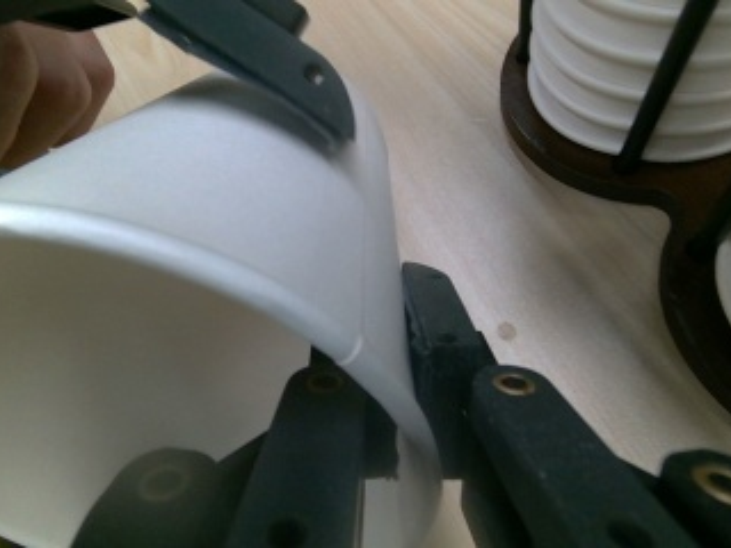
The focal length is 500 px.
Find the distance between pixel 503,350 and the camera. I'd say 168 mm.
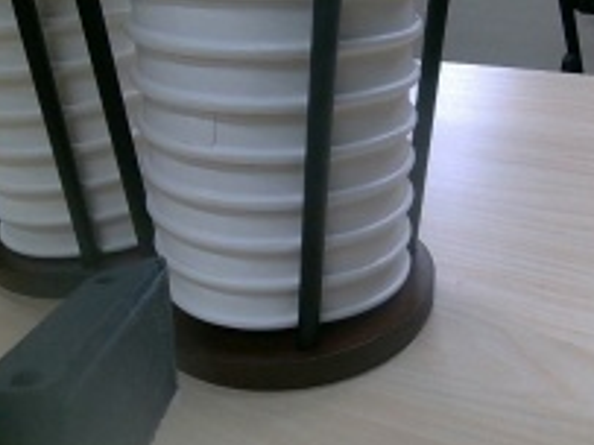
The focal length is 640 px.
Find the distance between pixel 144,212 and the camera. I'd say 217 mm.
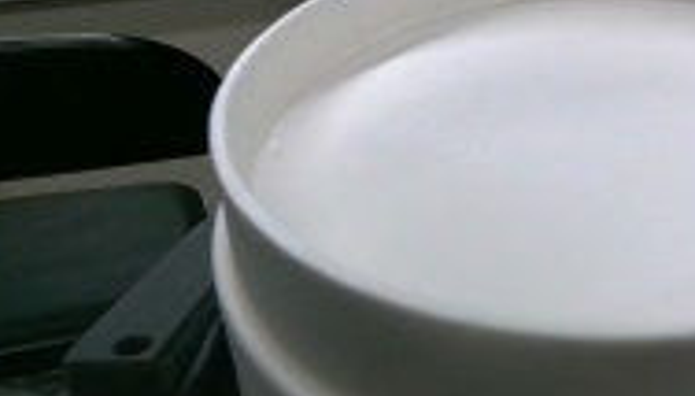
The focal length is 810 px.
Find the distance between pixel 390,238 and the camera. I'd say 73 mm.
